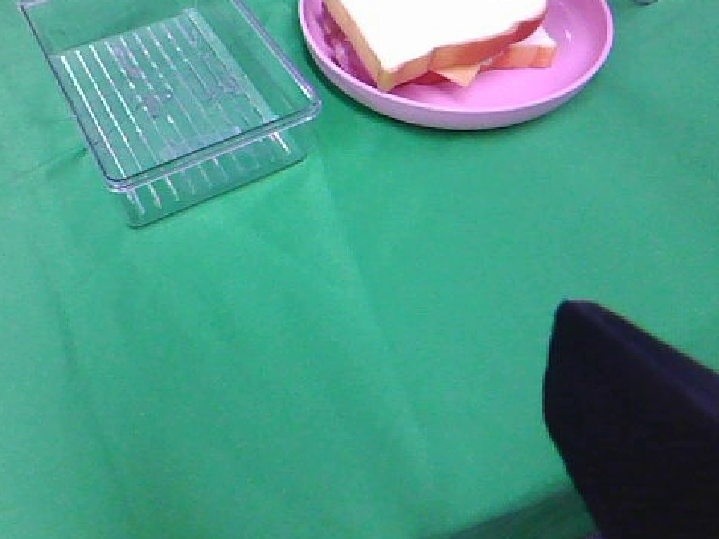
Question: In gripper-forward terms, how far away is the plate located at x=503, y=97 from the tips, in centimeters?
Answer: 37.4 centimeters.

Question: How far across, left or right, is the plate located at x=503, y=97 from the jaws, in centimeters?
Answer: 16.8 centimeters to the right.

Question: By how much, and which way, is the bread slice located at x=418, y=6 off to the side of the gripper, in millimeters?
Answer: 115 millimeters to the right.

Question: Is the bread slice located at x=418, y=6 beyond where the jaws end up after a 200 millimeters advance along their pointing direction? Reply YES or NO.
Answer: YES.

